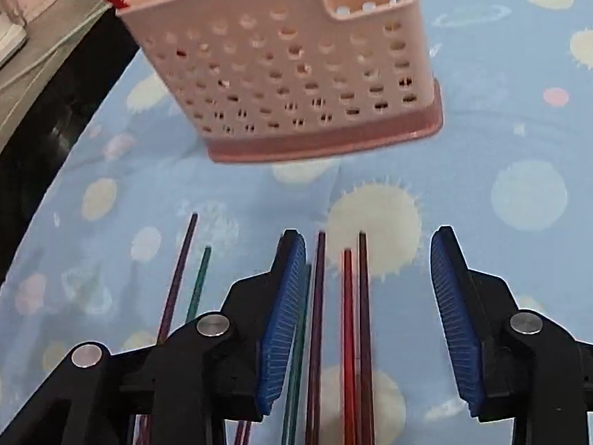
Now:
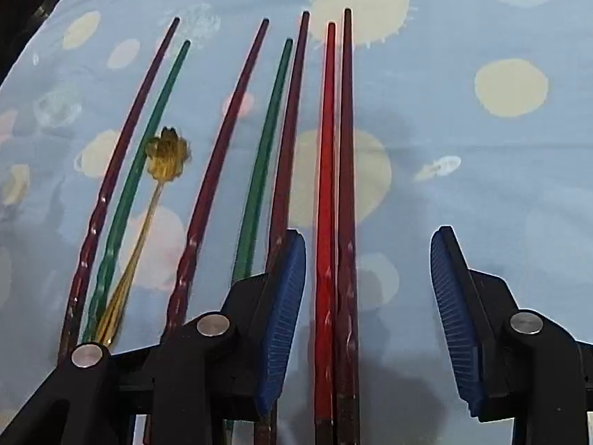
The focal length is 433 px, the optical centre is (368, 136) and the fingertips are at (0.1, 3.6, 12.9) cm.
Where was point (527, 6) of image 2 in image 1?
[537, 229]
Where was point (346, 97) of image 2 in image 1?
[365, 335]
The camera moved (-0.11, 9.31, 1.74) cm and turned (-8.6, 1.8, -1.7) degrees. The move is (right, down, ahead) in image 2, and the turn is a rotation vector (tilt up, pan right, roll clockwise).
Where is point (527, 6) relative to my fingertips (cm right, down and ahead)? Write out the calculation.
Same point in image 1: (537, 229)
Lens distortion: too large to triangulate
Depth ≈ 22.2 cm
Right of the camera ≈ 8.9 cm
Down from the camera ≈ -7.3 cm
Offset = (right, down, depth) − fingertips = (8.9, -7.3, 22.2) − (0.1, 3.6, 12.9) = (8.8, -10.9, 9.3) cm
Between the fingers? no
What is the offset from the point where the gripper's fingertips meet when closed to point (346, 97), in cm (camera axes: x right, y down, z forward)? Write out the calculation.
Same point in image 1: (365, 335)
Lens distortion: too large to triangulate
Depth ≈ 21.0 cm
Right of the camera = (x − centre x) × depth / focal length = (346 − 368) × 21.0 / 433 = -1.1 cm
Down from the camera = (y − centre y) × depth / focal length = (97 − 136) × 21.0 / 433 = -1.9 cm
Offset = (right, down, depth) − fingertips = (-1.1, -1.9, 21.0) − (0.1, 3.6, 12.9) = (-1.2, -5.5, 8.1) cm
Between the fingers? no
